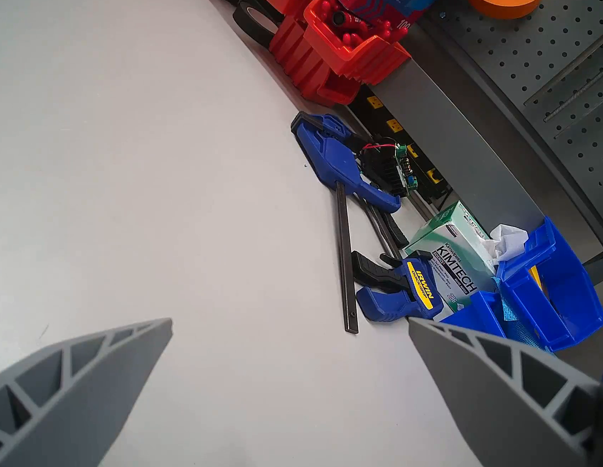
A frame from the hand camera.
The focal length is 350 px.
(1) Which one is less deep in the scene, the spot at x=325, y=191 or the spot at x=300, y=81?
Solution: The spot at x=325, y=191
(2) Tell me how far into the scene the spot at x=112, y=129 sits, measured from the camera.
Solution: 24.8 centimetres
(3) Q: distance between the spot at x=358, y=287 and the spot at x=112, y=129?
Solution: 25.8 centimetres
(4) What's the distance to the spot at x=230, y=103 from the camera position?
Solution: 39.2 centimetres
